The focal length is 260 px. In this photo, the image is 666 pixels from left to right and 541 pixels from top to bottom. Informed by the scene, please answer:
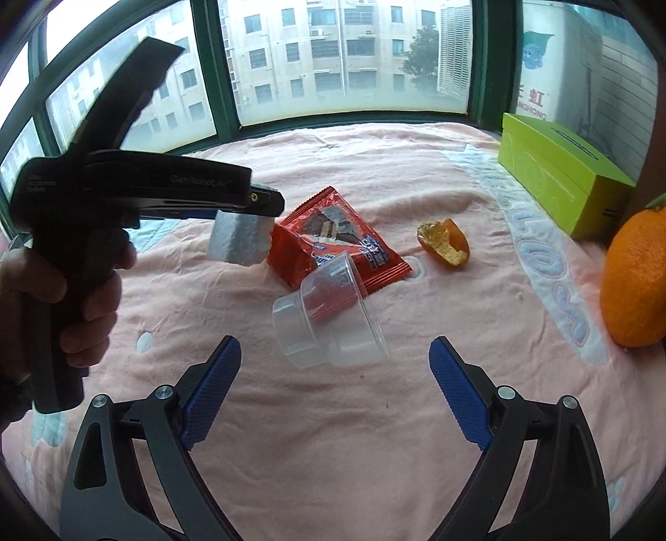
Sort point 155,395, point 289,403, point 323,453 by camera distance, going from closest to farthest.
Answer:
point 155,395 < point 323,453 < point 289,403

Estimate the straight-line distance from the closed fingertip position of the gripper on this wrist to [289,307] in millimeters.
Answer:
31

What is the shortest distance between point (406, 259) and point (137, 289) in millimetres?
266

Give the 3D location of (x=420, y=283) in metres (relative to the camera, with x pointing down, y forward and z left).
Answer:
(0.011, 0.189, -0.066)

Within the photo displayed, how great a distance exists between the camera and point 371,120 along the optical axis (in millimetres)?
495

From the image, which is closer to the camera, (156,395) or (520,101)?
(156,395)

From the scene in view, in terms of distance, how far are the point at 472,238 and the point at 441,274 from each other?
6.2cm

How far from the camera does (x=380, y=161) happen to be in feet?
1.119

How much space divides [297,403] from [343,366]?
36 millimetres

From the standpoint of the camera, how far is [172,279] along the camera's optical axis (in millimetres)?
215

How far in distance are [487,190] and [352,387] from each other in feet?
0.941

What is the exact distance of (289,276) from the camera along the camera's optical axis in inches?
7.64

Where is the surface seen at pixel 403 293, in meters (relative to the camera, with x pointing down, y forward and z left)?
(0.018, 0.184, -0.051)

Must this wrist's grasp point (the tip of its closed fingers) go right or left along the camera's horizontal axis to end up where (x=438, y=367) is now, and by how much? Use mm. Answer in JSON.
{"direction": "right", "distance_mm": 45}

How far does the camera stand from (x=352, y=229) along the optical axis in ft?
0.696

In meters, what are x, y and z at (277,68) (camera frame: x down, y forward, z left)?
(-0.428, 0.416, 0.122)

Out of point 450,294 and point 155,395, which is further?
point 450,294

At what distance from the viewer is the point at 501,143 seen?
0.319 metres

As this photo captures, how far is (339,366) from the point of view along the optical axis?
0.150 meters

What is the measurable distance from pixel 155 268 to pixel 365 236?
8.59 inches

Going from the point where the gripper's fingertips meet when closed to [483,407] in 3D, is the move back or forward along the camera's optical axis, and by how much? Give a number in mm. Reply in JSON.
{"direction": "back", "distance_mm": 66}

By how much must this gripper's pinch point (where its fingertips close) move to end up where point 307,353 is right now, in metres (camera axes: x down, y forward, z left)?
(0.010, 0.006, 0.016)

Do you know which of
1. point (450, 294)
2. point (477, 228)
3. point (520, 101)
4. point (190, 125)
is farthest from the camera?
point (520, 101)

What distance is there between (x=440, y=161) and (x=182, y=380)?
39.4 centimetres

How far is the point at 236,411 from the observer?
0.132 m

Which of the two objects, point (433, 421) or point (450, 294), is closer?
point (433, 421)

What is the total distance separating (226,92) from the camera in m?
0.418
